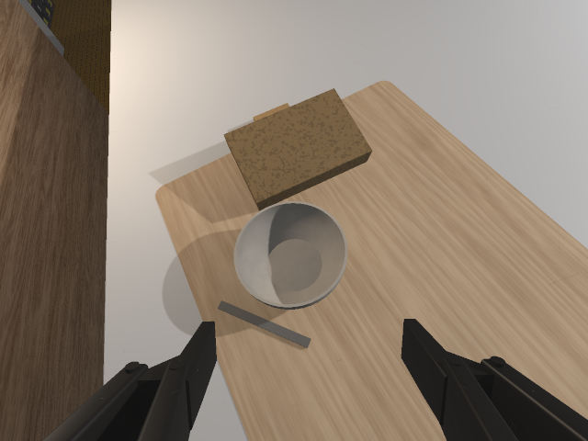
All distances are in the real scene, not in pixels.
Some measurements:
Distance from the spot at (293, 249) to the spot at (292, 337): 90 mm
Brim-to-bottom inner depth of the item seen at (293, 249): 38 mm
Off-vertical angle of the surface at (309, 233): 53 degrees
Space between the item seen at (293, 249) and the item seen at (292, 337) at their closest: 19 mm
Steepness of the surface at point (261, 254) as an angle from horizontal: 37 degrees
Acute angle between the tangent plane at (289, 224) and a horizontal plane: 46 degrees
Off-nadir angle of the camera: 30 degrees
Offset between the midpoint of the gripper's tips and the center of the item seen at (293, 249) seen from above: 100 mm
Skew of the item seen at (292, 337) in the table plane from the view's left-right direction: 23 degrees
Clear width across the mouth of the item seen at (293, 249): 103 mm
